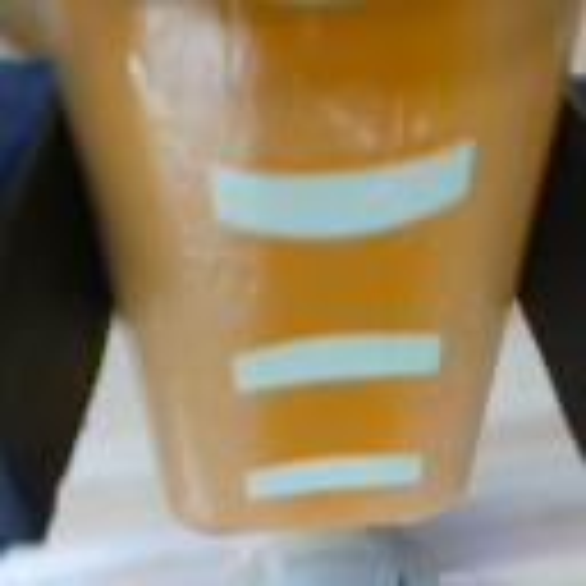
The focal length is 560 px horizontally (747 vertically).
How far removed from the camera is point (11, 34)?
0.635 feet

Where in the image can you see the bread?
(309, 254)
